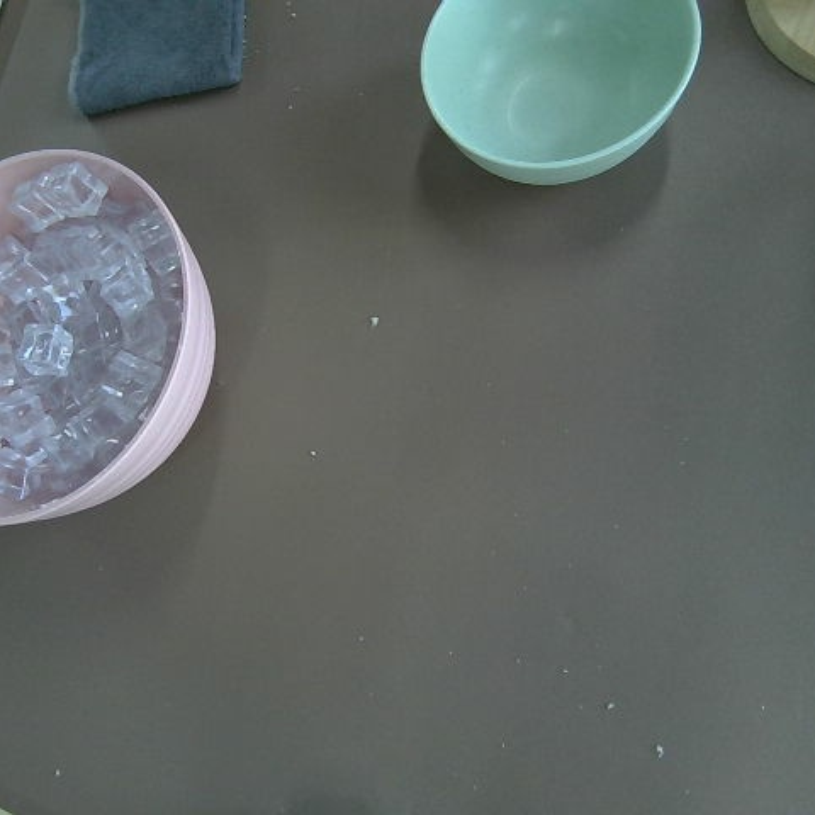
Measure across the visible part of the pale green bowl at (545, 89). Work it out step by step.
Real span ≈ 12.3 cm
Edges: (425, 92), (681, 92)
Span in the image = 681 − 425 = 256 px
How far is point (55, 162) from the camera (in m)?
0.420
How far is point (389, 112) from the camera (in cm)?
47.2
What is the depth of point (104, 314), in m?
0.421
